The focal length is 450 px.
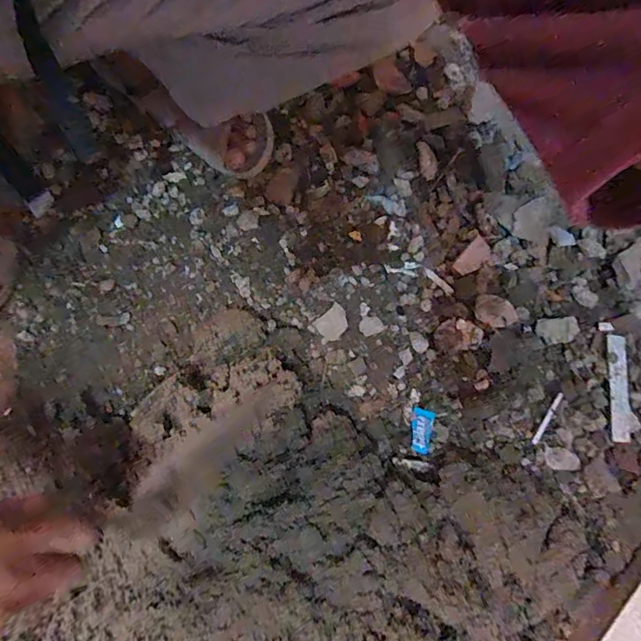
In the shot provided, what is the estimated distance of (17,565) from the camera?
0.31m

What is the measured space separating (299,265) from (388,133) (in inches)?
8.50

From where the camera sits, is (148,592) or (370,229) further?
(370,229)

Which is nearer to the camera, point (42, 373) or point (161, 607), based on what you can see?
point (161, 607)

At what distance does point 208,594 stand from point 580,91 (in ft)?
1.69

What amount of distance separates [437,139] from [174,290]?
15.35 inches

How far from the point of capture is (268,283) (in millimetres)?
543

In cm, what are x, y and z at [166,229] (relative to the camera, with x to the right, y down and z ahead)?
(-19.4, -11.5, 56.3)

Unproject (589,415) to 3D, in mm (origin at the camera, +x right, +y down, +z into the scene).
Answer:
(312, 110, 520)

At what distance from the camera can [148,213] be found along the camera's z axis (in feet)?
1.86

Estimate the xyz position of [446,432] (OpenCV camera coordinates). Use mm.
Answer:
(146, 129, 521)

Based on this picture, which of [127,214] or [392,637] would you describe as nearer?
[392,637]

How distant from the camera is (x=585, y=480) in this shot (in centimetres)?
51.4

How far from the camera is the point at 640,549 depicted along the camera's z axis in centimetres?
49.0

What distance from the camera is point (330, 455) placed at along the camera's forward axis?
47.1 centimetres

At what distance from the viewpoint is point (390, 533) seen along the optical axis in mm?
454

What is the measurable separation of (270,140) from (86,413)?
0.40 meters

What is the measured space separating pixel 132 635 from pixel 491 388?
46.3 centimetres

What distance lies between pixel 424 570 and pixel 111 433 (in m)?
0.36

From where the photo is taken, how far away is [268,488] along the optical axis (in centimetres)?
45.8

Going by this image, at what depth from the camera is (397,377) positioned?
0.52 metres
